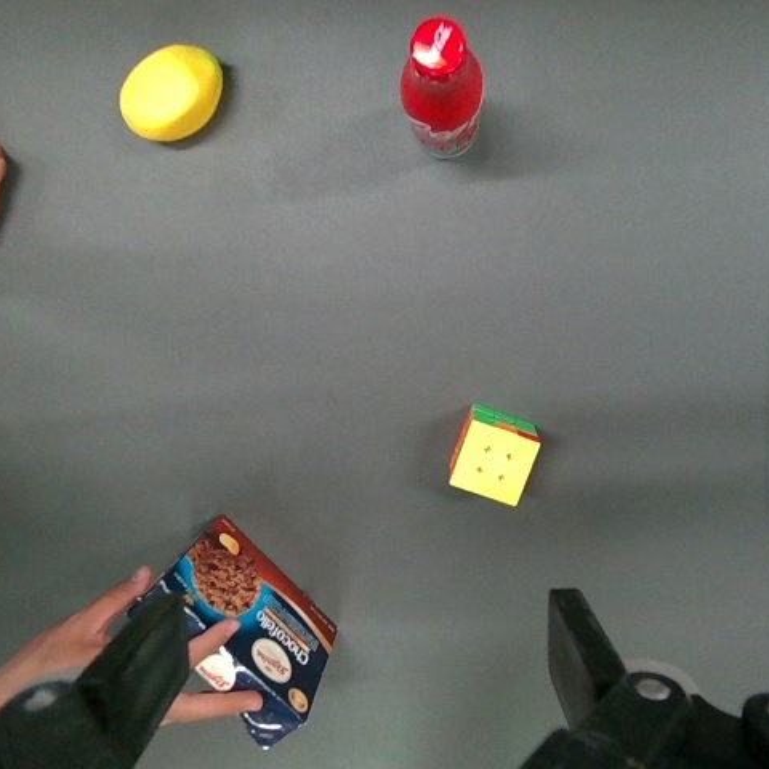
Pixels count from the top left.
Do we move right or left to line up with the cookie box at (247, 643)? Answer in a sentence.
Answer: Relative to the gripper, the cookie box at (247, 643) is on the left.
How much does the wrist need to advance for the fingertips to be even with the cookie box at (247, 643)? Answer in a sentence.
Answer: For the fingertips to be even with the cookie box at (247, 643), the arm must advance 31.5 centimeters.
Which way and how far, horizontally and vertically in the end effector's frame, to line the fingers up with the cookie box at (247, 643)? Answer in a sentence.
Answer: The sideways and vertical offset from the gripper's axis to the cookie box at (247, 643) is 11.8 centimeters to the left and 20.8 centimeters down.
